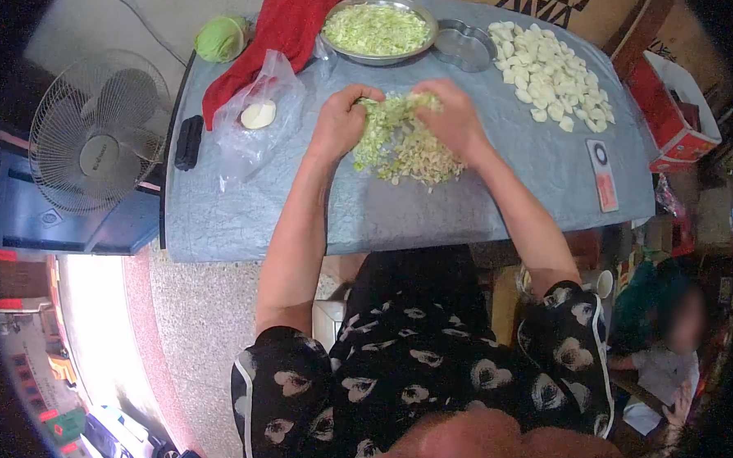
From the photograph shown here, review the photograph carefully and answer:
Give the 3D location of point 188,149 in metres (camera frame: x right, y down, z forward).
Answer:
(-0.343, -0.150, 0.379)

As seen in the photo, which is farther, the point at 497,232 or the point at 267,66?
the point at 497,232

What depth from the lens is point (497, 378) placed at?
22.4 cm

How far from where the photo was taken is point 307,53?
355 mm

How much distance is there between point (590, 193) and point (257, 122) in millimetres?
657

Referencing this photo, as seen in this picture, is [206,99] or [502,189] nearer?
[502,189]

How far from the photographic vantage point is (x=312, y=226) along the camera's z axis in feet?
1.053

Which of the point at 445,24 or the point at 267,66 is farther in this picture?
the point at 445,24

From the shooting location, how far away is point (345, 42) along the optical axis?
328mm

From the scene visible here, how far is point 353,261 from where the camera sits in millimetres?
1111

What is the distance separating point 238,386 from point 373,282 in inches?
13.57

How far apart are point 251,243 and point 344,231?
152mm

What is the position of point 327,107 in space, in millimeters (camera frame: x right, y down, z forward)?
(-52, -160, 303)

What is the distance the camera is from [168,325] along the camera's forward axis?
1.069 m

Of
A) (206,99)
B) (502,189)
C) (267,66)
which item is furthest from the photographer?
(206,99)

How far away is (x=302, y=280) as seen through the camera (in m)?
0.325

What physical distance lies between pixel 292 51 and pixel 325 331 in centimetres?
66.3

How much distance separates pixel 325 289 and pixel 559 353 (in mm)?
965

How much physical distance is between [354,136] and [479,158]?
0.549 feet

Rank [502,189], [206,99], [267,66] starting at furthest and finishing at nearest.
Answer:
[206,99], [502,189], [267,66]

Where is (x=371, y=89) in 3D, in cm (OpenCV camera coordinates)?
(0.7, -20.8, 33.5)

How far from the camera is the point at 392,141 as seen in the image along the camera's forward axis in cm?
37.1

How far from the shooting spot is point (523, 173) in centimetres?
36.3
